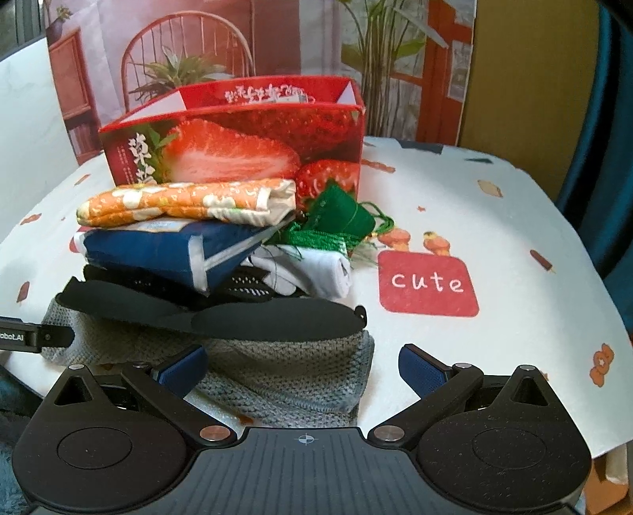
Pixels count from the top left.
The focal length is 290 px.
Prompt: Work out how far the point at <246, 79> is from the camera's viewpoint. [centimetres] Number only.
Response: 41.0

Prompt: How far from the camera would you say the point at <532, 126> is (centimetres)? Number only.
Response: 47.8

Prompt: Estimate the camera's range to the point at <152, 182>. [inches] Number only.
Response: 12.4

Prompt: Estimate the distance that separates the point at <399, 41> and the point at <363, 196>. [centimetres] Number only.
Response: 45.3

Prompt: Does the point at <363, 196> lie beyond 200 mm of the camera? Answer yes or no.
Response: Yes

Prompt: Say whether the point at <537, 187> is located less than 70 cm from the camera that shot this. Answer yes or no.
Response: Yes

